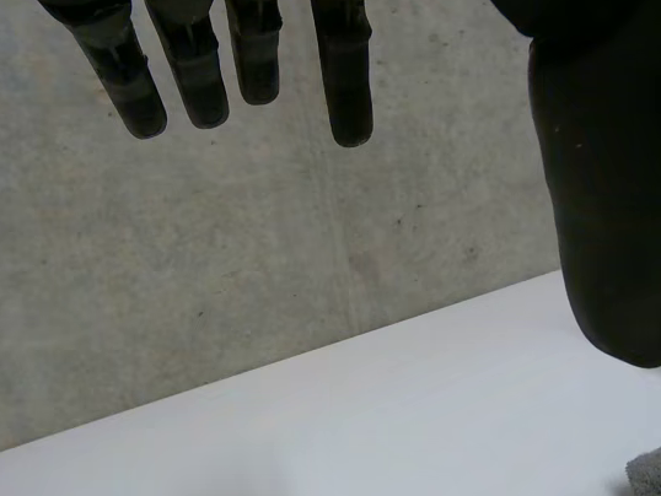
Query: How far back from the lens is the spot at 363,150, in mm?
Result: 689 mm, roughly.
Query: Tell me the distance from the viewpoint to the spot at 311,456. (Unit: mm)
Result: I'd say 481 mm.
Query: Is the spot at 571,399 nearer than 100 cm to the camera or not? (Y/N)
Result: Y
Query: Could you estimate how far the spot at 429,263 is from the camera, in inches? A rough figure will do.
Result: It's 29 in away.
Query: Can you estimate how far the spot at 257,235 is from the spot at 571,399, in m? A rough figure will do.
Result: Looks like 0.43 m.
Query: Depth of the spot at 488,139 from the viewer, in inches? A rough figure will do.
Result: The depth is 29 in.
